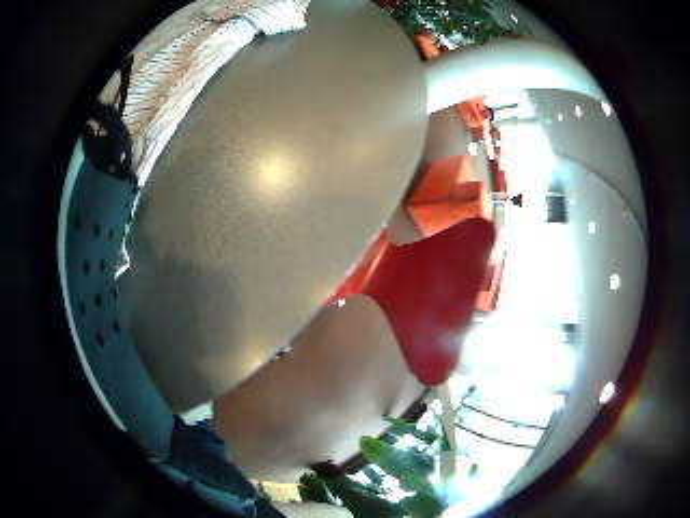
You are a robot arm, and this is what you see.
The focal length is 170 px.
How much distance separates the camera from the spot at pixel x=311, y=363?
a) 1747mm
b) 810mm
b) 810mm
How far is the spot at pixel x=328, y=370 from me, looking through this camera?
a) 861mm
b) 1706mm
a) 861mm
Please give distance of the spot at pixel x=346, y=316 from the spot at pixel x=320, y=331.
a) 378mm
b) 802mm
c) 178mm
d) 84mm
c) 178mm
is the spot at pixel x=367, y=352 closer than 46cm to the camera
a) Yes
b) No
b) No
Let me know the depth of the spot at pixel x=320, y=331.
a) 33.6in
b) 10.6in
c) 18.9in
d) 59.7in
a) 33.6in
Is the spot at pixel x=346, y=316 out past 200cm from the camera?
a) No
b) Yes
a) No
